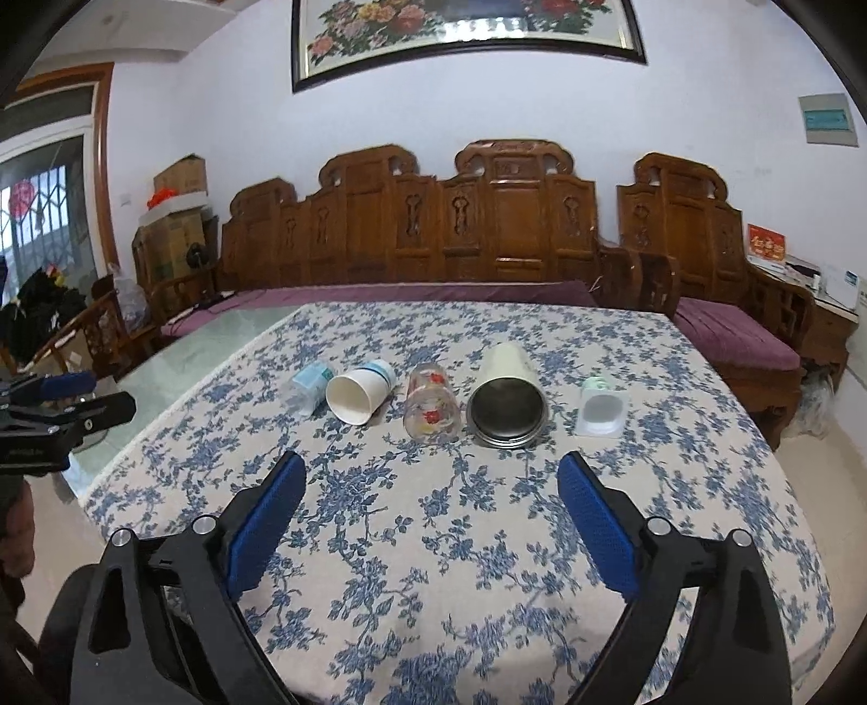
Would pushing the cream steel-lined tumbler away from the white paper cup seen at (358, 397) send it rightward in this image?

yes

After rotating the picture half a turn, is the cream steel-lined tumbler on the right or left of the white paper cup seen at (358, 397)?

left

